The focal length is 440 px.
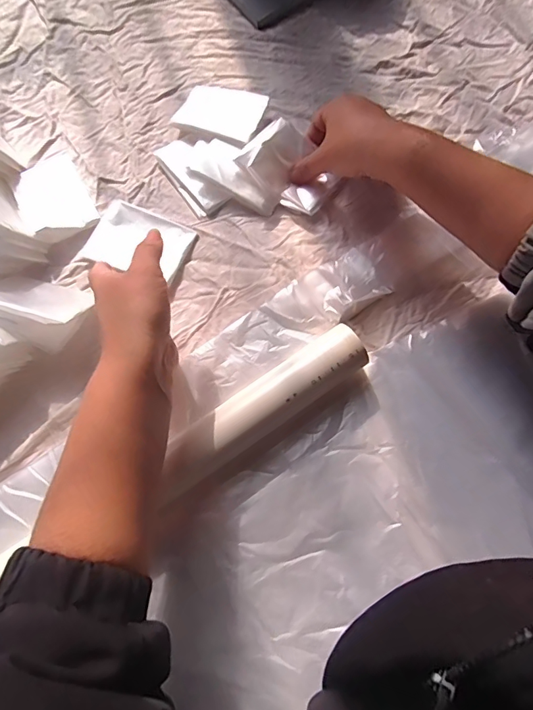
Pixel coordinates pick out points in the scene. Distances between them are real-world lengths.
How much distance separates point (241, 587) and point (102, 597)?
0.465ft

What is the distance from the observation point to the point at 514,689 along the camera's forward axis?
156 millimetres

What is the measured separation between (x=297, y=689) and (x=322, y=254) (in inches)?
13.60

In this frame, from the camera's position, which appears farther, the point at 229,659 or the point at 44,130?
the point at 44,130

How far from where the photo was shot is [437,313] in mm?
386

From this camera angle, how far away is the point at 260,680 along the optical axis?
12.20 inches

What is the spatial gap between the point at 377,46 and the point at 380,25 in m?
0.03

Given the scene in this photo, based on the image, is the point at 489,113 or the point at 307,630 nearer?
the point at 307,630

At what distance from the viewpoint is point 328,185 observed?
1.366 ft

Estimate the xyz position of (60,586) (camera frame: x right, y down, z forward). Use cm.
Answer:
(-9.7, 10.9, 20.6)

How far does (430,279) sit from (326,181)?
136mm

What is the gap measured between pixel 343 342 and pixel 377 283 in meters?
0.08

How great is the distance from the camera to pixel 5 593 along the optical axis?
0.21 meters

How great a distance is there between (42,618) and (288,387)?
0.20m

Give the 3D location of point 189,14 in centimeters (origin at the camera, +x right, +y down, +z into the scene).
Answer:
(-8.6, -38.3, 48.9)

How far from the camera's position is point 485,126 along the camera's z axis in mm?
435

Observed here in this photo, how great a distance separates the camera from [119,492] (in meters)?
0.24

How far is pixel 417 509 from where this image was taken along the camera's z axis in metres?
0.34

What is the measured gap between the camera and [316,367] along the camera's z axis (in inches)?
13.08

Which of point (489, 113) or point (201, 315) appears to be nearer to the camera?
point (201, 315)

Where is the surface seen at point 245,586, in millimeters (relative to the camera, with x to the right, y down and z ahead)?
(-16, 173, 326)

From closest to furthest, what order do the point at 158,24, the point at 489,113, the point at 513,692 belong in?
1. the point at 513,692
2. the point at 489,113
3. the point at 158,24

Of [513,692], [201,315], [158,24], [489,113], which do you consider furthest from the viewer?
[158,24]
